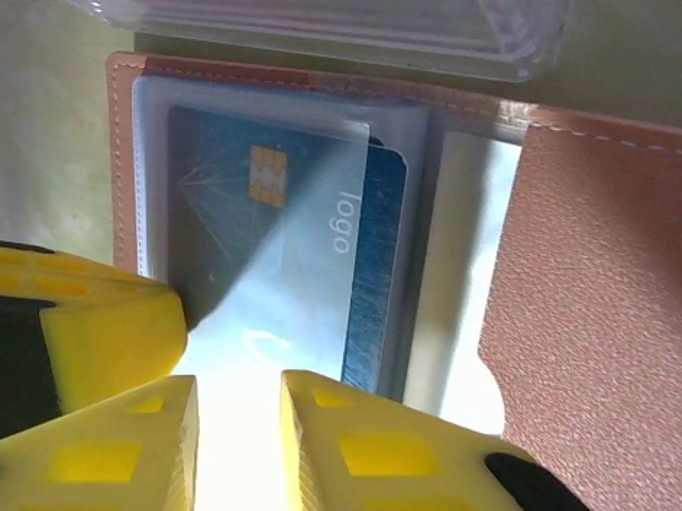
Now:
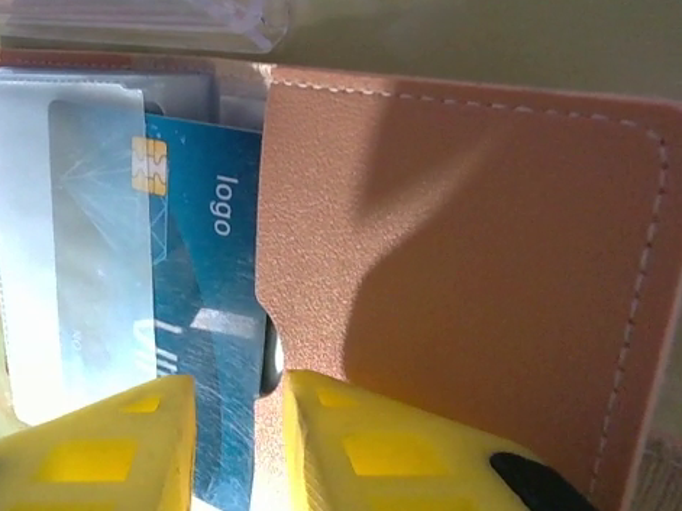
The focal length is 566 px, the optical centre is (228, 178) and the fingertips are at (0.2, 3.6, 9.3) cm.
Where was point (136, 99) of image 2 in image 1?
[361, 133]
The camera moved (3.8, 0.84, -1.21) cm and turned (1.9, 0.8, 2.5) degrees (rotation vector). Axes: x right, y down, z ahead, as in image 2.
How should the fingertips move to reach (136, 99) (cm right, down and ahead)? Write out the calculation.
In image 1: (361, 133)
Lens distortion: small
With the camera's turn undone = (361, 133) rotated by (-1.9, -0.8, -2.5) degrees = (351, 146)
Shift in x = 351 - 136 = 215 px
Pixels from centre = 351 - 228 = 123 px
Depth = (focal length * move right - pixels from centre * move ahead) / shift = (566 * 3.8 - 123 * (-1.21)) / 215 = (2150.8 - (-148.83)) / 215 = 2299.63 / 215 = 10.7 cm
Right of the camera = (x - centre x) * depth / focal length = (136 - 228) * 10.7 / 566 = -1.7 cm
Down from the camera = (y - centre y) * depth / focal length = (99 - 178) * 10.7 / 566 = -1.5 cm
Offset = (right, down, depth) - fingertips = (-1.7, -1.5, 10.7) - (0.2, 3.6, 9.3) = (-1.9, -5.1, 1.4) cm
Would closing now pinch that exact spot? no
